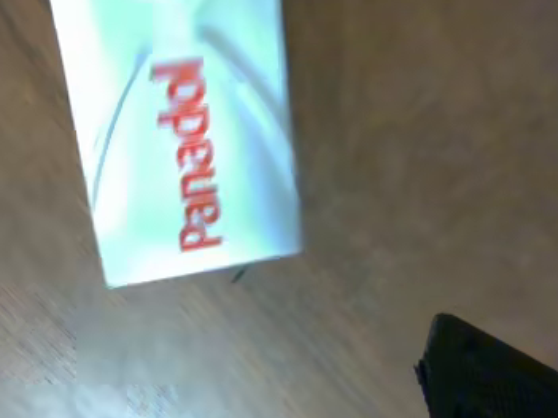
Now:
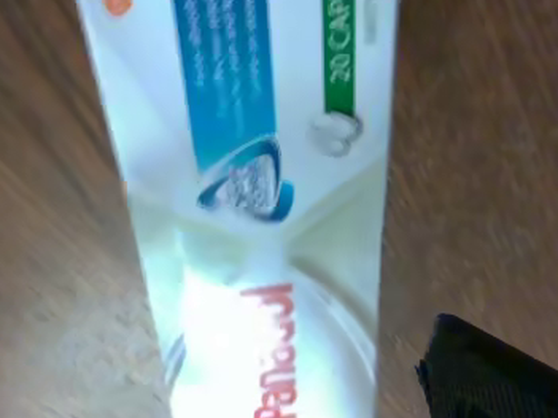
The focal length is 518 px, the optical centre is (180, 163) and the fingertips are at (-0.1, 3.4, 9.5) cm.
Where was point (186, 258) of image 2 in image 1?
[99, 25]
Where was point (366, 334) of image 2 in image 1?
[277, 127]
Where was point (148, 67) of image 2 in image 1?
out of view
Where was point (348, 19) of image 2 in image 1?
out of view
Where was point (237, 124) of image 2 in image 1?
out of view
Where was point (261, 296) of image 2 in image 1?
[173, 74]
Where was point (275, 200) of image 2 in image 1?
out of view
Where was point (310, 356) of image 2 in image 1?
[227, 156]
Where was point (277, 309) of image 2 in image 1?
[190, 91]
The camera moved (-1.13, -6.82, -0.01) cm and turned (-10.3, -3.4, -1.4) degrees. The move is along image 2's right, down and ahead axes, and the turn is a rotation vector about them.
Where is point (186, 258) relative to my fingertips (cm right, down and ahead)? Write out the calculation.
In image 1: (99, 25)
Lens distortion: small
Without the rotation = (99, 25) rotated by (10.3, 3.4, 1.4) degrees = (131, -81)
Disparity in y = -81 - 258 = -339 px
Pixels from centre = -81 - 163 = -244 px
Depth = (focal length * move down - pixels from centre * move ahead) / disparity = (518 * (-6.82) - (-244) * (-0.01)) / (-339) = (-3532.76 - 2.44) / (-339) = -3535.2 / (-339) = 10.4 cm
Right of the camera = (x - centre x) * depth / focal length = (186 - 180) * 10.4 / 518 = 0.1 cm
Down from the camera = (y - centre y) * depth / focal length = (258 - 163) * 10.4 / 518 = 1.9 cm
From the fingertips = (right, down, depth) - fingertips = (0.1, 1.9, 10.4) - (-0.1, 3.4, 9.5) = (0.2, -1.5, 0.9) cm
Is that point where the fingertips would close? maybe
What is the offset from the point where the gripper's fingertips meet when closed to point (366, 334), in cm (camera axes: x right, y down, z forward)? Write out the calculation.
In image 1: (277, 127)
Lens distortion: small
Without the rotation = (277, 127) rotated by (10.3, 3.4, 1.4) degrees = (315, 33)
Disparity in y = 33 - 334 = -301 px
Pixels from centre = 33 - 163 = -130 px
Depth = (focal length * move down - pixels from centre * move ahead) / disparity = (518 * (-6.82) - (-130) * (-0.01)) / (-301) = (-3532.76 - 1.3) / (-301) = -3534.06 / (-301) = 11.7 cm
Right of the camera = (x - centre x) * depth / focal length = (366 - 180) * 11.7 / 518 = 4.2 cm
Down from the camera = (y - centre y) * depth / focal length = (334 - 163) * 11.7 / 518 = 3.9 cm
From the fingertips = (right, down, depth) - fingertips = (4.2, 3.9, 11.7) - (-0.1, 3.4, 9.5) = (4.3, 0.5, 2.2) cm
Is that point where the fingertips would close? no
